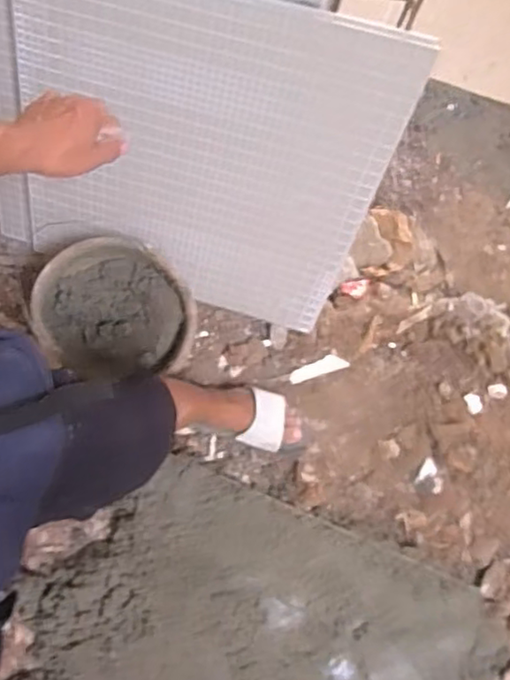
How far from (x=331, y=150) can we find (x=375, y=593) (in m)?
0.793

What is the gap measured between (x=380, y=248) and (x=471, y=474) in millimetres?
515

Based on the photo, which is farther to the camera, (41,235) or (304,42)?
(41,235)

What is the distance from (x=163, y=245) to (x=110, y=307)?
16.0cm

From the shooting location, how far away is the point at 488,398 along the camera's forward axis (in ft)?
4.415

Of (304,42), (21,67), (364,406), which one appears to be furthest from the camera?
(364,406)

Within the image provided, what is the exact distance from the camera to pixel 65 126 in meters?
0.535

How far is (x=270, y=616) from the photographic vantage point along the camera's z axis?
1148 millimetres

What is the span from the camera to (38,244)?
1.209 meters

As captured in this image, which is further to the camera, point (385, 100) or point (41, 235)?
point (41, 235)

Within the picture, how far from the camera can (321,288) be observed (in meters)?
1.167

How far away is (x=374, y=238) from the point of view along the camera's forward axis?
1.439 metres

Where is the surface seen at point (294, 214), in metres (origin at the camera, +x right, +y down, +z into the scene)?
(0.059, -0.215, 1.055)

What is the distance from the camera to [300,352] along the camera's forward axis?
4.187 feet

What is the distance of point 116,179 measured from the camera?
1.071 metres

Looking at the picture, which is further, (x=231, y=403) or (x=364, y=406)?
(x=364, y=406)

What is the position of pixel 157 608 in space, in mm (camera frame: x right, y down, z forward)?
(-186, 486, 1130)

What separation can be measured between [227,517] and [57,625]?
35.7 cm

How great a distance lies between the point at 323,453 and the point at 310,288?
12.71 inches

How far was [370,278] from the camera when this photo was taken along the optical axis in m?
1.409

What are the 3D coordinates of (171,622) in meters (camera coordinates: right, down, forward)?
(-0.160, 0.510, 1.130)

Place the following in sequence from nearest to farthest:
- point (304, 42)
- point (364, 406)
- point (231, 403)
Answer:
point (304, 42) → point (231, 403) → point (364, 406)

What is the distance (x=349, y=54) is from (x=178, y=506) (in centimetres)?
81.0
